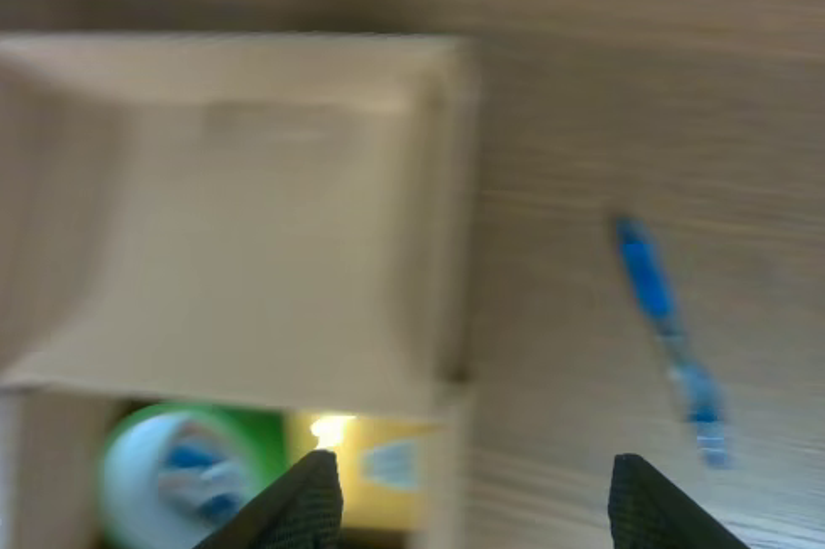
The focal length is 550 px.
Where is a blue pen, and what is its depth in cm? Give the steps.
Location: (652, 288)
Edges: (624, 219), (726, 463)
Apparent size = √((726 - 624)² + (463 - 219)²) = 264 px
Real size ≈ 14.3 cm
Depth = focal length · real size / apparent size = 550 · 14.3 / 264 = 29.8 cm
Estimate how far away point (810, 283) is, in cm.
28.8
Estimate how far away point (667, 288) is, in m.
0.30
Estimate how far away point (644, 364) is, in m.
0.30
